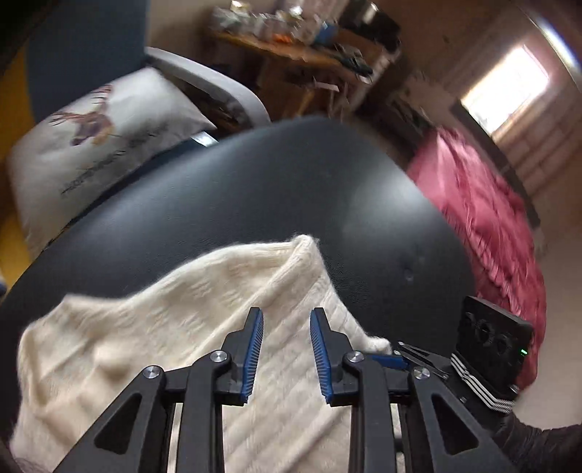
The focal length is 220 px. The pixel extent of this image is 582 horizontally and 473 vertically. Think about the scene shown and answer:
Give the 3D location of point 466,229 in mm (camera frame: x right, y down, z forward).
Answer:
(673, -90, 637)

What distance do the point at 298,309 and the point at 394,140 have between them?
2.450 meters

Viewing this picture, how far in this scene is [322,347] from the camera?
0.088 m

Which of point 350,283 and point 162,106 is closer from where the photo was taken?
point 350,283

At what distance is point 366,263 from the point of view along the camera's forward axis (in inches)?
10.15

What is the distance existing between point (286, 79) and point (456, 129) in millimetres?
2080

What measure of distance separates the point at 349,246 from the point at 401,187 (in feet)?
0.753

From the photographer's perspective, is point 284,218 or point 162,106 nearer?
point 284,218

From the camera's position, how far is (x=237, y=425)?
0.122m

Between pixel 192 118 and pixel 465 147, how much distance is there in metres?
2.145

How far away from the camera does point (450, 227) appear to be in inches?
16.21

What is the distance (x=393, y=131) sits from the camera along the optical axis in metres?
1.954

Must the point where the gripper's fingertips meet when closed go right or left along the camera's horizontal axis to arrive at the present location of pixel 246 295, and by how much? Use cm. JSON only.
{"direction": "left", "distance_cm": 3.0}

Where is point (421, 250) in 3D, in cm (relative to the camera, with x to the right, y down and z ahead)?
(21.9, -0.5, 31.7)

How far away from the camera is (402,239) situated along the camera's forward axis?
0.308 meters

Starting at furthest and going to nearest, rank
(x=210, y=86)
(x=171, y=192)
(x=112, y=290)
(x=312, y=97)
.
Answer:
(x=312, y=97)
(x=210, y=86)
(x=171, y=192)
(x=112, y=290)

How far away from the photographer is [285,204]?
0.818 ft

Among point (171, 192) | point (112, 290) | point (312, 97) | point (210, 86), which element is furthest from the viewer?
point (312, 97)

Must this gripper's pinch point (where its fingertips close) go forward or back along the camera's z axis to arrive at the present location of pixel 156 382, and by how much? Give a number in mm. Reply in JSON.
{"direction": "back", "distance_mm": 72}

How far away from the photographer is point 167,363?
0.126m

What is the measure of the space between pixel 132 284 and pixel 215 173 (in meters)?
0.148

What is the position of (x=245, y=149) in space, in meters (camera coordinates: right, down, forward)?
(-0.054, -0.135, 0.266)

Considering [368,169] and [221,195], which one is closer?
[221,195]

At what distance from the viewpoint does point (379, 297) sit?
0.244 meters

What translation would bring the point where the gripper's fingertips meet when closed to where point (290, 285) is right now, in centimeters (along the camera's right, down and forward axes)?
(0.3, -1.0, 4.1)

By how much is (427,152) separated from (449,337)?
1.516 metres

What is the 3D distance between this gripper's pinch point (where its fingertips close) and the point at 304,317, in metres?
0.047
